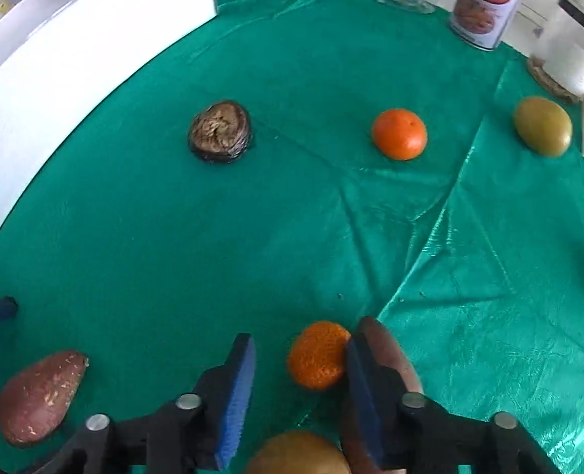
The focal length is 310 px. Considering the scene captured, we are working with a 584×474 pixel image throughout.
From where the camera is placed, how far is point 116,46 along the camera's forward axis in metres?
0.199

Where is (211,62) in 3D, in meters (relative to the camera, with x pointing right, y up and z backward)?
(-0.069, 0.150, -0.230)

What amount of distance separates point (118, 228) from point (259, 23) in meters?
0.233

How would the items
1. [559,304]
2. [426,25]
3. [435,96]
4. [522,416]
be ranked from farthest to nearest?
[426,25]
[435,96]
[559,304]
[522,416]

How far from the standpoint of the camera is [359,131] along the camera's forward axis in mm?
196

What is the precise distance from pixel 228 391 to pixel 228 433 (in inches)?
0.55

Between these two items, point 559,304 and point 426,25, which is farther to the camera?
point 426,25

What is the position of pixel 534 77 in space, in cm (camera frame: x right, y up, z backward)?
(27.2, 19.1, -24.0)

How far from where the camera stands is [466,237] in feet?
0.548

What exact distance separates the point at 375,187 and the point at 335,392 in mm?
117

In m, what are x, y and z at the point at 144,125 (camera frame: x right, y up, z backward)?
(-0.110, 0.085, -0.205)

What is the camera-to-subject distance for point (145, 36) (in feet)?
0.706

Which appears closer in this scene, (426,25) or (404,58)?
(404,58)

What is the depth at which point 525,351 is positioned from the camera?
0.456 ft

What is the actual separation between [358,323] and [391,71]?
0.664 feet

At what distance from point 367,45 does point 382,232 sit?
187 mm

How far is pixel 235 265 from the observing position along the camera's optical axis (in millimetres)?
163

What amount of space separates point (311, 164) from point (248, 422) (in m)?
0.149

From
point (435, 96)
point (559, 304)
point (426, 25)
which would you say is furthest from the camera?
point (426, 25)

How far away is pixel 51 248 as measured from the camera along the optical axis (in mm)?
169

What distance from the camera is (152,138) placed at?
0.653ft

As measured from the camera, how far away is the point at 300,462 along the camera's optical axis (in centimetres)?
9.1

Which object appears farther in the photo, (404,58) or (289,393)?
(404,58)
